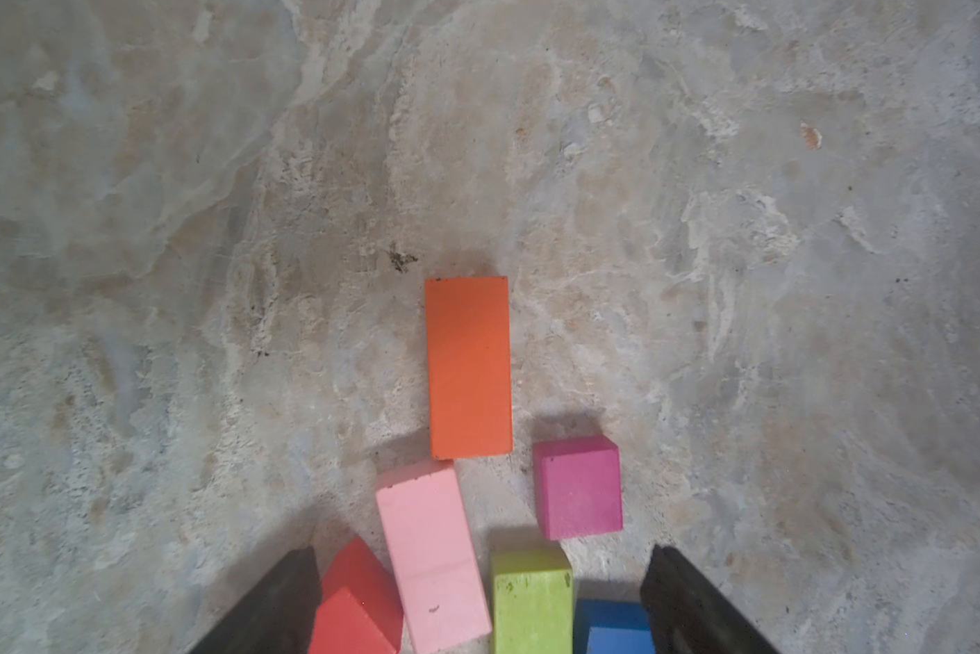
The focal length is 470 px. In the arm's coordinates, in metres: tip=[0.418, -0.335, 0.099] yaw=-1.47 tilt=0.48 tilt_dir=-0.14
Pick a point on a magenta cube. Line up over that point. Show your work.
Magenta cube: at (577, 466)
Going straight down, the gripper lands at: (457, 456)
Error right in the picture ≈ 0.043 m
Error up in the picture ≈ -0.005 m
Picture right, in the arm's axes = (cos(yaw), sin(yaw)) = (cos(-1.47), sin(-1.47)) = (0.101, -0.995)
Picture up, in the arm's axes = (-sin(yaw), cos(yaw)) = (0.995, 0.101)
Move = error right * picture right + error up * picture up = 0.043 * (0.101, -0.995) + (-0.005) * (0.995, 0.101) = (-0.001, -0.043) m
Target = tip + move = (0.418, -0.335) + (-0.001, -0.043) = (0.417, -0.378) m
Distance to move = sqrt((-0.001)^2 + (-0.043)^2) = 0.043 m
Lined up before the move (within 0.02 m)? 0.043 >= 0.02, so no
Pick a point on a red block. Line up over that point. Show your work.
Red block: at (360, 617)
Going straight down, the gripper lands at: (457, 456)
Error right in the picture ≈ -0.032 m
Error up in the picture ≈ -0.043 m
Picture right, in the arm's axes = (cos(yaw), sin(yaw)) = (cos(-1.47), sin(-1.47)) = (0.101, -0.995)
Picture up, in the arm's axes = (-sin(yaw), cos(yaw)) = (0.995, 0.101)
Move = error right * picture right + error up * picture up = -0.032 * (0.101, -0.995) + (-0.043) * (0.995, 0.101) = (-0.046, 0.027) m
Target = tip + move = (0.418, -0.335) + (-0.046, 0.027) = (0.372, -0.308) m
Distance to move = sqrt((-0.046)^2 + 0.027^2) = 0.053 m
Lined up before the move (within 0.02 m)? 0.053 >= 0.02, so no
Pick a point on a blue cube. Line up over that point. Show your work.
Blue cube: at (614, 643)
Going straight down, the gripper lands at: (457, 456)
Error right in the picture ≈ 0.059 m
Error up in the picture ≈ -0.070 m
Picture right, in the arm's axes = (cos(yaw), sin(yaw)) = (cos(-1.47), sin(-1.47)) = (0.101, -0.995)
Picture up, in the arm's axes = (-sin(yaw), cos(yaw)) = (0.995, 0.101)
Move = error right * picture right + error up * picture up = 0.059 * (0.101, -0.995) + (-0.070) * (0.995, 0.101) = (-0.064, -0.066) m
Target = tip + move = (0.418, -0.335) + (-0.064, -0.066) = (0.354, -0.401) m
Distance to move = sqrt((-0.064)^2 + (-0.066)^2) = 0.092 m
Lined up before the move (within 0.02 m)? 0.092 >= 0.02, so no
